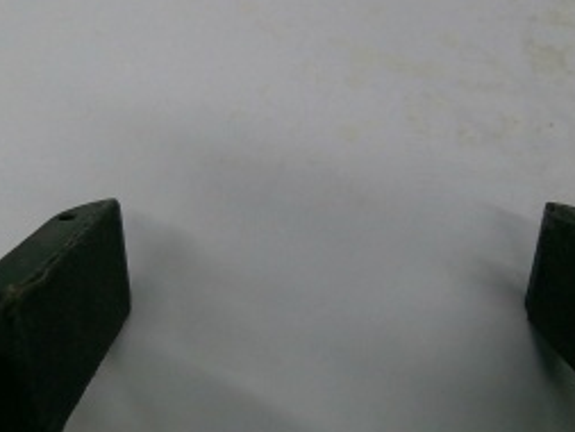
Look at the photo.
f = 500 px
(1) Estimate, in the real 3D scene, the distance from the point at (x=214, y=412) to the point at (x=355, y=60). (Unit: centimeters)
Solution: 9.4 cm
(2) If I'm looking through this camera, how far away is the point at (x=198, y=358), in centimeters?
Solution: 9.8 cm
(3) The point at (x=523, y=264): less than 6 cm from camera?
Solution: no
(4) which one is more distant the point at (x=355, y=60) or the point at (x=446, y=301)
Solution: the point at (x=355, y=60)
